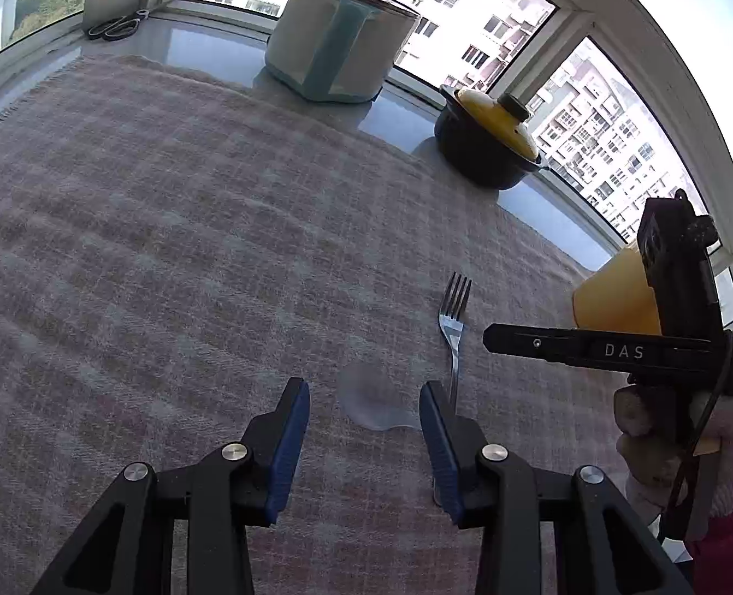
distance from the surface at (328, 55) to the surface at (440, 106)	30.7 cm.
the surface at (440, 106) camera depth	51.4 cm.
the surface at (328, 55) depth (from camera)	27.4 cm.
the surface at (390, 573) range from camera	14.4 cm.
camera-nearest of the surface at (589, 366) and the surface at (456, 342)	The surface at (589, 366).
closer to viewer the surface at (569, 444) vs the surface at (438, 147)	The surface at (569, 444).
